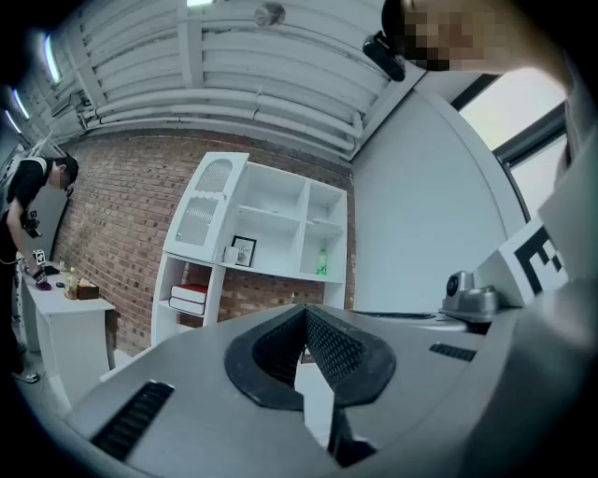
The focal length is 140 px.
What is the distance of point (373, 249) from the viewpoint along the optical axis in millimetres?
1068

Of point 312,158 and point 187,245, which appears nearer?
point 187,245

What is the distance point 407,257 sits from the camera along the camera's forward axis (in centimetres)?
76.9

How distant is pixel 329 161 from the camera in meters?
1.47

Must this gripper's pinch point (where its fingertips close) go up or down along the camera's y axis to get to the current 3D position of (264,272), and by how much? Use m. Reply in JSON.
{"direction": "down", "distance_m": 0.123}

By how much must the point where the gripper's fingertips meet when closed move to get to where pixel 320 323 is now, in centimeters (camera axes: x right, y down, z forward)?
(0.5, 0.6, -2.1)

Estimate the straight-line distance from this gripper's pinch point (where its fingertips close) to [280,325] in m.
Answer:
0.04

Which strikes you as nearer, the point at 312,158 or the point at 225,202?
the point at 225,202

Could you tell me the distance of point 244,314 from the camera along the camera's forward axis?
838mm

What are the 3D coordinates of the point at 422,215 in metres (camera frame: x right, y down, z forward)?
(0.753, -0.138, 0.707)

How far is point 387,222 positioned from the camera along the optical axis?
3.218 feet

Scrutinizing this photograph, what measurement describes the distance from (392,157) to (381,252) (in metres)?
0.81

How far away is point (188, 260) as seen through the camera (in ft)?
1.88

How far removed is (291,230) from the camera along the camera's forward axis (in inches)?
36.86

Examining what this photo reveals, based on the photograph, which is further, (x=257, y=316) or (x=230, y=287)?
(x=230, y=287)

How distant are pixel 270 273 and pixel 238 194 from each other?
0.49 metres

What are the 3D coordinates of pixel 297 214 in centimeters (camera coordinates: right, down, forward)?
(-2.2, -15.8, 94.5)

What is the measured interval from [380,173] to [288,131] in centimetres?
94.9

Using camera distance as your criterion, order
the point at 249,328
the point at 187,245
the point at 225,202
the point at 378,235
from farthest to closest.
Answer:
the point at 378,235, the point at 225,202, the point at 187,245, the point at 249,328

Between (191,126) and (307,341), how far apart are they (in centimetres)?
200.3

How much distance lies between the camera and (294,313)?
0.10 meters

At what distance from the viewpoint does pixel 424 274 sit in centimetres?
64.0

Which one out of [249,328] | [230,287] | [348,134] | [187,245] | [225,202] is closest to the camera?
[249,328]

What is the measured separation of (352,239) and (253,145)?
134.1 cm

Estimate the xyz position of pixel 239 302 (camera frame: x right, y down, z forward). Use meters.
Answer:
(-0.408, 0.433, 0.851)

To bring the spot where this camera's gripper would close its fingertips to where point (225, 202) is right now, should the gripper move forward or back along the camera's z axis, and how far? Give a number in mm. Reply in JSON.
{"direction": "forward", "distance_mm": 566}

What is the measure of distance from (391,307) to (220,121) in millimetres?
2105
